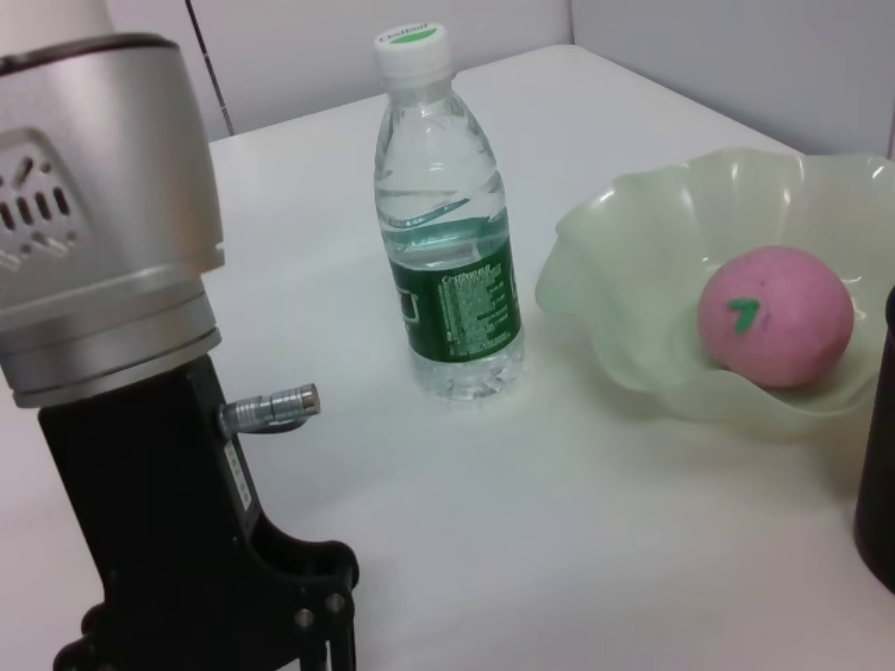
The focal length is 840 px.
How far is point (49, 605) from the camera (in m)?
0.365
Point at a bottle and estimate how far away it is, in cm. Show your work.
Location: (448, 225)
Edge pixels: (378, 222), (505, 200)
Apparent size = √((505 - 378)² + (222 - 200)²) = 129 px
Real size ≈ 5.8 cm
Distance from the camera = focal length × real size / apparent size = 840 × 5.8 / 129 = 37.8 cm
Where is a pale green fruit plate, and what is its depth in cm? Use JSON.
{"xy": [616, 225], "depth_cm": 46.3}
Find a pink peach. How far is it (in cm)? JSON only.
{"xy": [776, 315], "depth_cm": 37.1}
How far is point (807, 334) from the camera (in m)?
0.369
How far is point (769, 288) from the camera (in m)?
0.375
